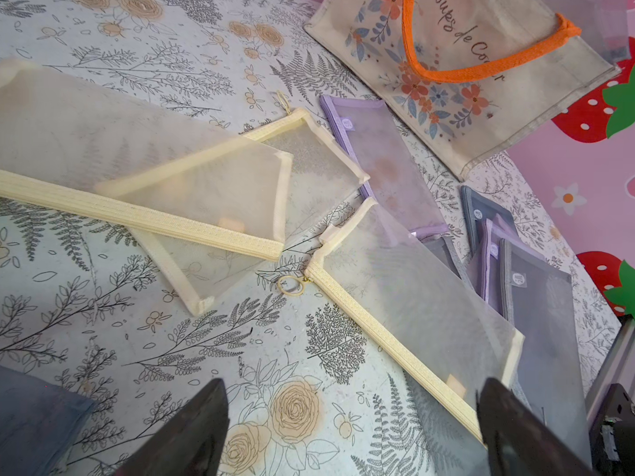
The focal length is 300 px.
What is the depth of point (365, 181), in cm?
36.3
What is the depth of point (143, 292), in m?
0.21
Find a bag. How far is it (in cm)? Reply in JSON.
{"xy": [452, 41], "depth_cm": 36.0}
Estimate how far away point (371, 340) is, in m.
0.27
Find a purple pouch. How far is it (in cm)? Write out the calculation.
Pixel: (366, 135)
Edges: (348, 98), (419, 239)
Apparent size = √((419 - 348)² + (239 - 98)²) = 158 px
True size ≈ 21.3 cm
Distance from the camera = focal length · true size / apparent size = 300 · 21.3 / 158 = 40.4 cm
